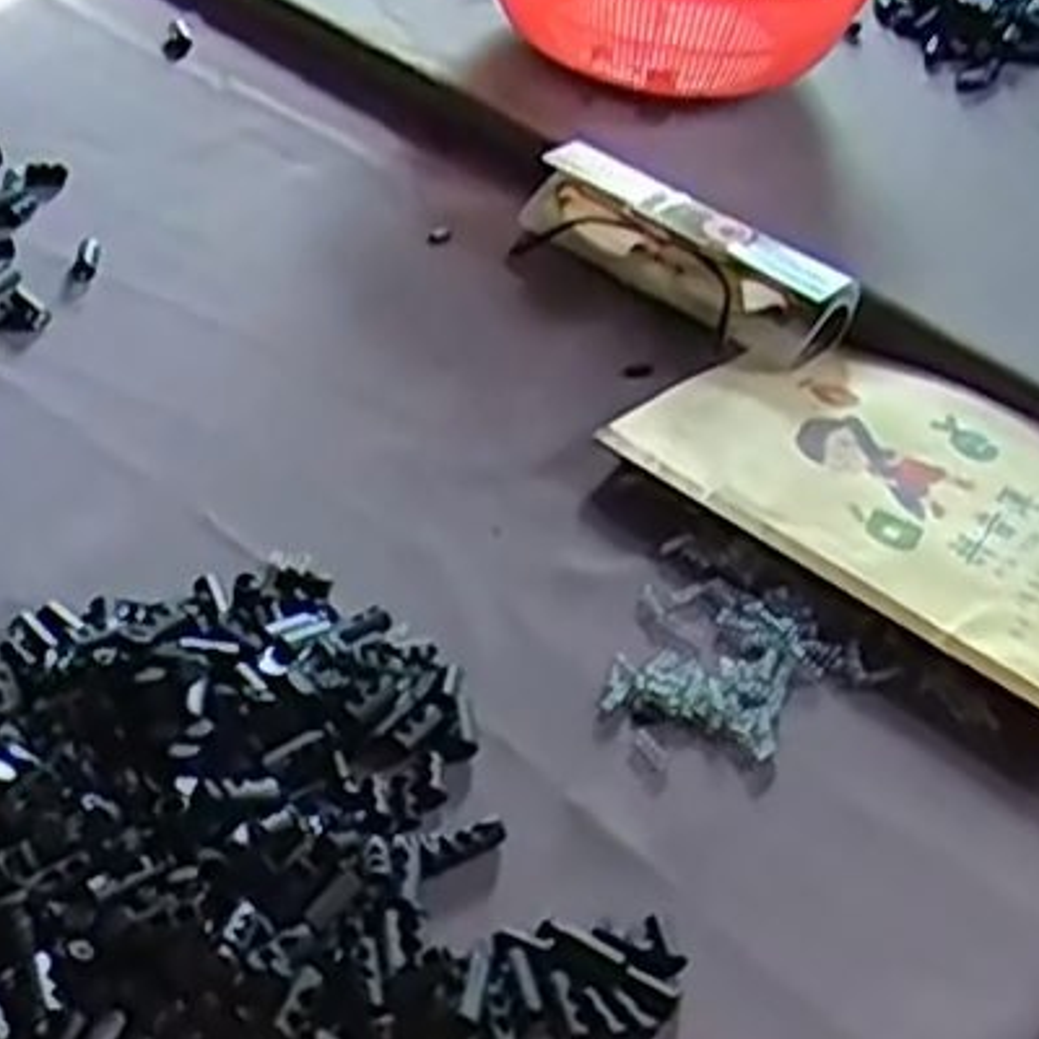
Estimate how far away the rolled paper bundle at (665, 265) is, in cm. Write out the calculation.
Edge pixels: (533, 194), (848, 329)
Physical size: about 14.8 cm
Size in the image = sqrt((848 - 533)^2 + (329 - 194)^2) = 343 px
Focal length: about 1470 px
Distance from the camera = focal length * physical size / size in the image = 1470 * 14.8 / 343 = 63.4 cm
